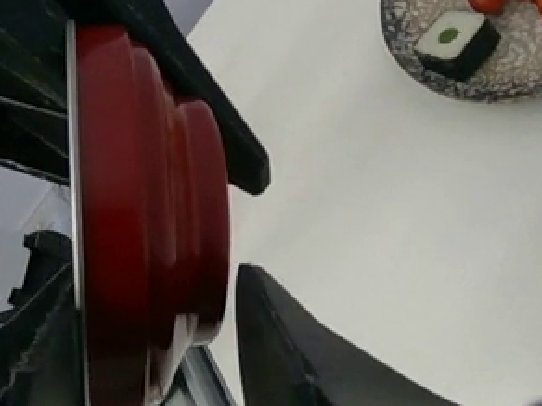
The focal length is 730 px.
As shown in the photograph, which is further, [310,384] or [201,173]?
[201,173]

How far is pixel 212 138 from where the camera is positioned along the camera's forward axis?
0.141m

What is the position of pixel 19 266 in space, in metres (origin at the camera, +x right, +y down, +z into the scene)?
(-0.201, 0.051, 0.562)

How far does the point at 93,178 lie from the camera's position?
0.384 ft

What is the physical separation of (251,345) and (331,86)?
1.737ft

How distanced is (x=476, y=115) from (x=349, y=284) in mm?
143

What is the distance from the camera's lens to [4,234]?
55.9 cm

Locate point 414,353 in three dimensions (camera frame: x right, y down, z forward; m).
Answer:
(0.087, 0.093, 0.469)

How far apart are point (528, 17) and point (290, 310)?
1.445 ft

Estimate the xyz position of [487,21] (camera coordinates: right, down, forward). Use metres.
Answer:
(0.140, -0.119, 0.493)

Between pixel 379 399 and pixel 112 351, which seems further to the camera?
pixel 112 351

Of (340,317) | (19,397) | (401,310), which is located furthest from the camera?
(340,317)

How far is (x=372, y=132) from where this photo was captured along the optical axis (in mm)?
567

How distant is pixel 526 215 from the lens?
45.3 cm

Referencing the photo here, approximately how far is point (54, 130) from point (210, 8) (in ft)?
2.189

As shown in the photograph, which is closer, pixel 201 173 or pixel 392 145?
pixel 201 173

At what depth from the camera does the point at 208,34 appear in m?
0.796

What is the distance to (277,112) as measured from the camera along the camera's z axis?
65.6cm

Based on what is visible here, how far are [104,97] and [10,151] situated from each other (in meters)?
0.073

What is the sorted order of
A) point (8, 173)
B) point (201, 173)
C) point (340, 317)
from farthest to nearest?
1. point (8, 173)
2. point (340, 317)
3. point (201, 173)

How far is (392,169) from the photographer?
0.537 metres

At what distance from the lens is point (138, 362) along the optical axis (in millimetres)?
122
